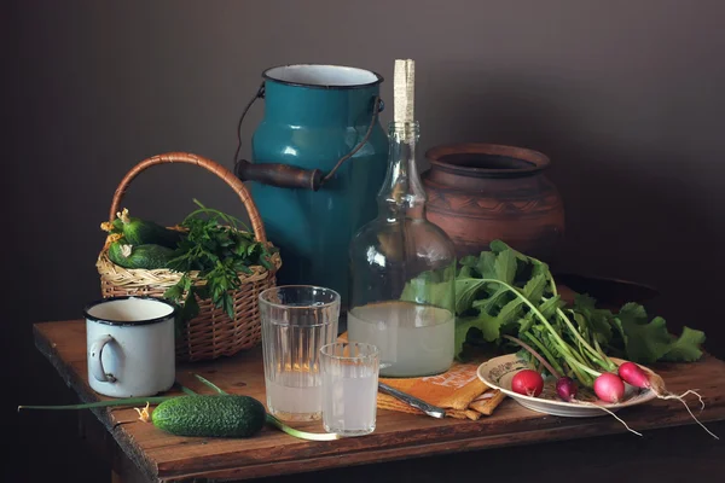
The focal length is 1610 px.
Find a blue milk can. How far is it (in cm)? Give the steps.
Pixel: (315, 166)
Edges: (313, 284), (323, 67)
Size in pixels = sqrt((323 - 313)^2 + (284 - 67)^2) = 217 px
Actual size: about 27.5 cm
Distance from the camera = focal length * actual size / size in pixels = 1610 * 27.5 / 217 = 204.0 cm
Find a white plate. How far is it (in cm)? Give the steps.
Pixel: (547, 395)
Edges: (479, 376), (656, 396)
Size in pixels = sqrt((656 - 479)^2 + (396 - 376)^2) = 178 px
Actual size: about 20.1 cm
Distance from the camera = focal length * actual size / size in pixels = 1610 * 20.1 / 178 = 181.8 cm
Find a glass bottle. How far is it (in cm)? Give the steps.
Pixel: (402, 272)
Edges: (398, 122), (407, 376)
Size in pixels = sqrt((407 - 398)^2 + (376 - 122)^2) = 254 px
Actual size: about 29.6 cm
Distance from the camera = focal length * actual size / size in pixels = 1610 * 29.6 / 254 = 187.6 cm
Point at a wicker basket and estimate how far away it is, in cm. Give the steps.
Pixel: (158, 280)
Edges: (141, 162), (233, 353)
Size in pixels = sqrt((233 - 141)^2 + (353 - 162)^2) = 212 px
Actual size: about 24.9 cm
Distance from the camera = focal length * actual size / size in pixels = 1610 * 24.9 / 212 = 189.1 cm
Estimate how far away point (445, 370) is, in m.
1.868
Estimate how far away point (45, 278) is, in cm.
229.9
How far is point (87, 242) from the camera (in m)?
2.308
